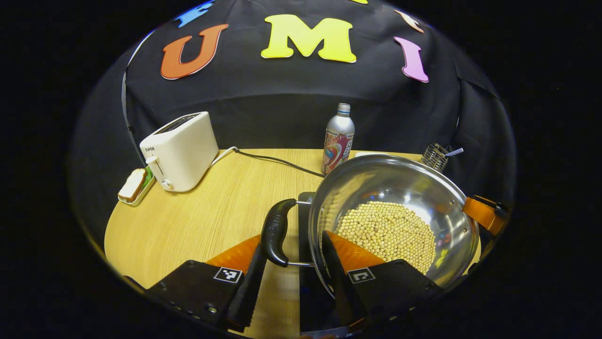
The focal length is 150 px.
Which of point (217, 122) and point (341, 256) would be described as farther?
point (217, 122)

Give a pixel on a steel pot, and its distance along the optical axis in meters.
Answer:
(413, 188), 0.215 meters

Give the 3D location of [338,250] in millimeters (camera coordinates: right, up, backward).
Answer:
(33, -75, -108)

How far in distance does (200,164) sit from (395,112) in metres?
0.707

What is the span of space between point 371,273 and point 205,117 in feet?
1.536

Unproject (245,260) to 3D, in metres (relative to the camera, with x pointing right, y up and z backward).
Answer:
(-0.042, -0.078, -0.093)

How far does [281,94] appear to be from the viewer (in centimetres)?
46.2

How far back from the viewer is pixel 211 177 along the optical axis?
332 mm

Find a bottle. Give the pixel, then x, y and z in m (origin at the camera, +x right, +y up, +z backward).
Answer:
[338, 139], at (0.077, 0.073, -0.282)

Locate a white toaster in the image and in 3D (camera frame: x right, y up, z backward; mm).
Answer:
[180,151], at (-246, 49, -237)

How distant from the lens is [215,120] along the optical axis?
47.6cm

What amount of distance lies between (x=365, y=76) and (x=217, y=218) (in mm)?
655

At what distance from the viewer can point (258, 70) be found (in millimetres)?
395

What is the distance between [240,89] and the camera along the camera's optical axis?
42.5 cm

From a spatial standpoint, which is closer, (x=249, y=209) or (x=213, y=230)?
(x=213, y=230)

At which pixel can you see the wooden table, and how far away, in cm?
[197, 221], 22.0 cm

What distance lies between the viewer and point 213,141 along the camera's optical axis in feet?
1.284

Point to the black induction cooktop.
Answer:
(304,286)

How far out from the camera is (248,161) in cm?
39.4

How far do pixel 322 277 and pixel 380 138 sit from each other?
0.626 meters

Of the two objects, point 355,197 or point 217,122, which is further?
point 217,122

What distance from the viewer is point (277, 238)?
0.119m
